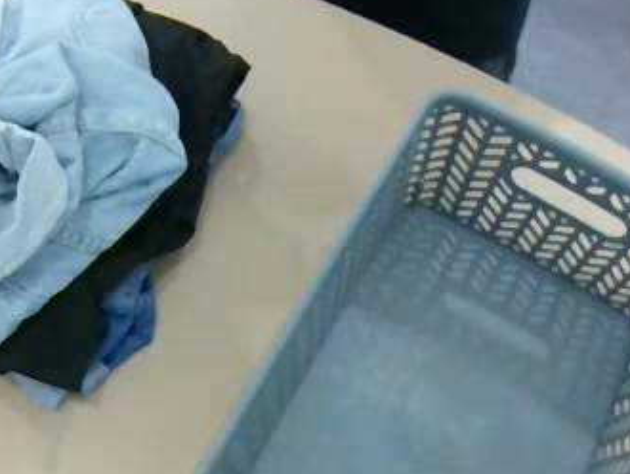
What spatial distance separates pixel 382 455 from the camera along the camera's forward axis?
1.416ft

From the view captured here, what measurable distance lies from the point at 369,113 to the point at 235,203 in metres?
0.135

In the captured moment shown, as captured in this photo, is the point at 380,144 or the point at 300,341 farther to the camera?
the point at 380,144

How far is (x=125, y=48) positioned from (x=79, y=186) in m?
0.106

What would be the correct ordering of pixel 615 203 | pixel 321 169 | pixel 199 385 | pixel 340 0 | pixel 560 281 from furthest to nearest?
pixel 340 0, pixel 321 169, pixel 560 281, pixel 199 385, pixel 615 203

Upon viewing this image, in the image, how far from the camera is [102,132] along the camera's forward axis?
0.388 meters

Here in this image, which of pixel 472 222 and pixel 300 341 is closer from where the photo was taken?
pixel 300 341

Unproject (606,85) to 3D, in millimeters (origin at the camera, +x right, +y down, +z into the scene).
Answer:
(803, -443, 1802)

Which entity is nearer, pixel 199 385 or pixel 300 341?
pixel 300 341

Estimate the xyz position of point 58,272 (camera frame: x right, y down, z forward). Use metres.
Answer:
(-0.144, 0.017, 0.374)

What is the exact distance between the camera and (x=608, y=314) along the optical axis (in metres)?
0.487

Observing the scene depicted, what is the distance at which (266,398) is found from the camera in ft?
1.162

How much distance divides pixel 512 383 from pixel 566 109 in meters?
1.454

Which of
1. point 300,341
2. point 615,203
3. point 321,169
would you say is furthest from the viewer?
point 321,169

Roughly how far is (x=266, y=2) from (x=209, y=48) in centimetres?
18.4

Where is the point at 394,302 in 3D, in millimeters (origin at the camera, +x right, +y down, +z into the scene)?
(55, 45, 481)

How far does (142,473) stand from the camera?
0.419 metres

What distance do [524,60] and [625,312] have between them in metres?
1.473

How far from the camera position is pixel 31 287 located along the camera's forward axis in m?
0.368

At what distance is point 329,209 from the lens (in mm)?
515

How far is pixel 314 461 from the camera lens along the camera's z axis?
42.7 cm

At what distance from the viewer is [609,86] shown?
1799 mm

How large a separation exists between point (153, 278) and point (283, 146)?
0.145 m
